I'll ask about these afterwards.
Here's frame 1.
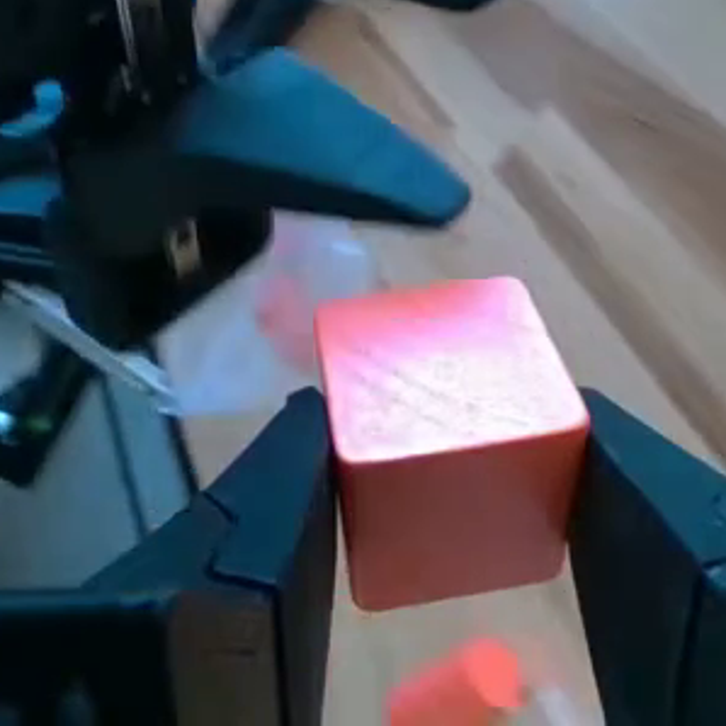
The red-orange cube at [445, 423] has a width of 3 cm.
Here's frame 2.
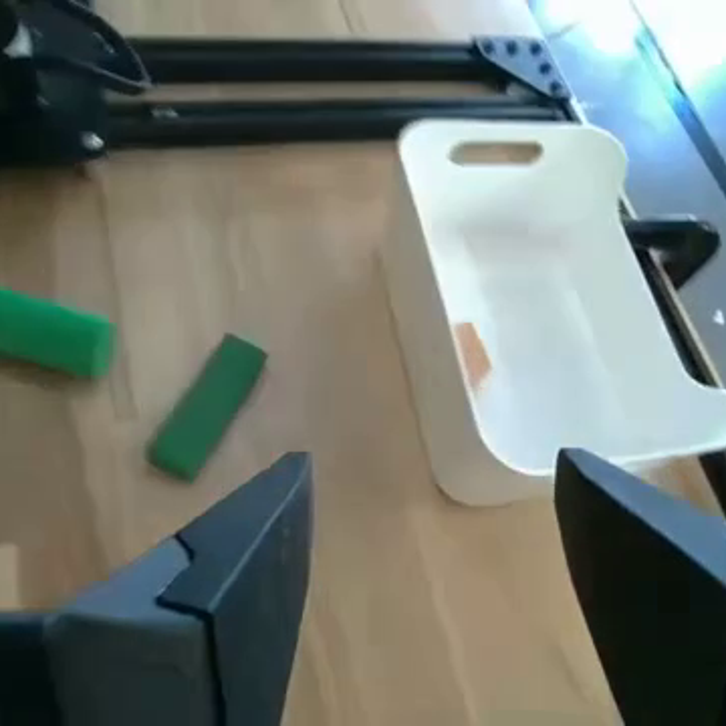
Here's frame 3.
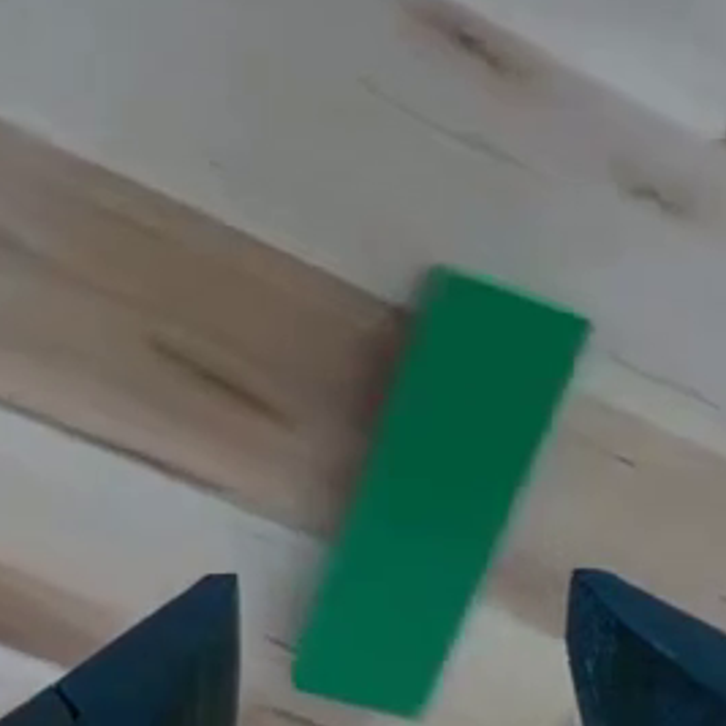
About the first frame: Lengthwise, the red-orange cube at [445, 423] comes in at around 4 cm.
